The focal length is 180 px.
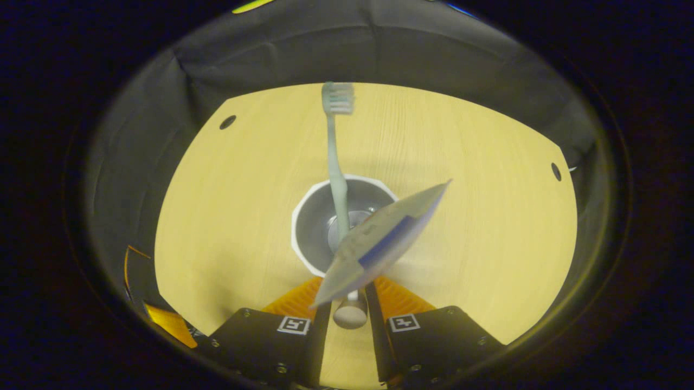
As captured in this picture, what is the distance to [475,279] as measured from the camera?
0.523 ft

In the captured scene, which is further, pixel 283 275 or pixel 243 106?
pixel 243 106

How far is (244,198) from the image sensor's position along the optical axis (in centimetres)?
23.1

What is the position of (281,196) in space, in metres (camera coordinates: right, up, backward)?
(-0.091, 0.005, -0.225)

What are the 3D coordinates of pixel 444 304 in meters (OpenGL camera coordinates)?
(0.122, -0.149, -0.156)

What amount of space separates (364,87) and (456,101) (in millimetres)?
205

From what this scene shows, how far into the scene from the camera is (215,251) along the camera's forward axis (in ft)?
0.689

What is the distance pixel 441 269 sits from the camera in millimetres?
174

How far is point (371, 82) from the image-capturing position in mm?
360

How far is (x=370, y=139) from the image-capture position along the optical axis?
0.241 metres

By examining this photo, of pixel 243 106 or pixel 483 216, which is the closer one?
pixel 483 216

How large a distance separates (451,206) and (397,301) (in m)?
0.161

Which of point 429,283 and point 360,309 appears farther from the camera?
point 429,283

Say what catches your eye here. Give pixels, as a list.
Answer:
- toothpaste tube (381,241)
- toothbrush (334,168)
- cup (297,227)

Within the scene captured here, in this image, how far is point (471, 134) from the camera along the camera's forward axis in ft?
0.750

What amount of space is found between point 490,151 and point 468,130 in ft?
0.191

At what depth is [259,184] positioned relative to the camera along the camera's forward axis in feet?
0.773

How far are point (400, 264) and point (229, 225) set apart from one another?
0.819 ft
